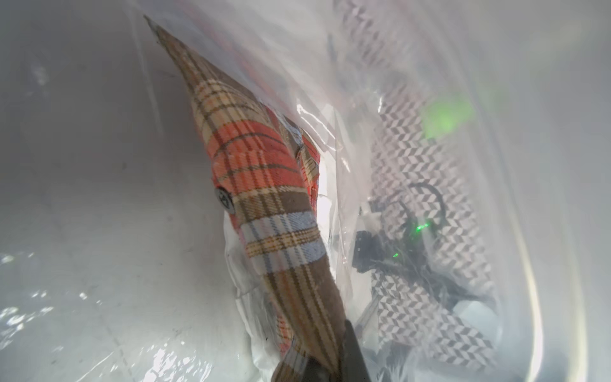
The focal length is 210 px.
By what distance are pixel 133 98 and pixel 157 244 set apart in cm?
11.2

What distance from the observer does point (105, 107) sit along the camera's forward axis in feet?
0.505

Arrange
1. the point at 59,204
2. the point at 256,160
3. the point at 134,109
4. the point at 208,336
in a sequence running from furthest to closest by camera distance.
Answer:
the point at 208,336
the point at 134,109
the point at 59,204
the point at 256,160

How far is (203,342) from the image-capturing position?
0.216 meters

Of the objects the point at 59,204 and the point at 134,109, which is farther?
the point at 134,109

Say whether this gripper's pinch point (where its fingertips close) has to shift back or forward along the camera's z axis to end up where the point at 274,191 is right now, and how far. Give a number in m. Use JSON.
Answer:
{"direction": "back", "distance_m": 0.027}

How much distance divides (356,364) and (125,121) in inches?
8.34

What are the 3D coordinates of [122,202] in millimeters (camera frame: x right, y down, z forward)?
(-144, 5, 161)

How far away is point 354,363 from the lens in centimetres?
6.6

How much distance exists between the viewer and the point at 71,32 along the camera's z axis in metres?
0.140

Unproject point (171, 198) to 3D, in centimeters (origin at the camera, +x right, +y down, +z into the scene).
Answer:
(-12.8, 0.2, 19.3)

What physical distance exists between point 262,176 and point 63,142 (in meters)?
0.159

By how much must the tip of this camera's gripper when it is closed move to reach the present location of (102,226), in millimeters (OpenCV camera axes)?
(-149, -30, 56)

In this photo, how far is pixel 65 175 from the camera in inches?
5.31

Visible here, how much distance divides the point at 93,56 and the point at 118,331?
0.605 feet

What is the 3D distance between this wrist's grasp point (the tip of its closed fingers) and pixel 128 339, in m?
0.163

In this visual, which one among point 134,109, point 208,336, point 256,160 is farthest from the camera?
point 208,336

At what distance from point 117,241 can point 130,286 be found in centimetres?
3.5

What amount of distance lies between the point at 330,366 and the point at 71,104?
20.6 centimetres

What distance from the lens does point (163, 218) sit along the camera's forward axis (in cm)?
18.7

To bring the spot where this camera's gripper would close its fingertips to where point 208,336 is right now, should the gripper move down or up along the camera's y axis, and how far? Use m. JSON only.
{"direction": "down", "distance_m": 0.086}

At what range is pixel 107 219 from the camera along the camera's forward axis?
0.503 feet

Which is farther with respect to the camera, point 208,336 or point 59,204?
point 208,336

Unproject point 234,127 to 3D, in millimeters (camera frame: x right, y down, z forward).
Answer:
(-25, -21, 69)

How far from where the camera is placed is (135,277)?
0.167 m

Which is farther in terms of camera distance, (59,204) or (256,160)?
(59,204)

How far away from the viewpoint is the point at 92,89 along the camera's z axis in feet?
0.485
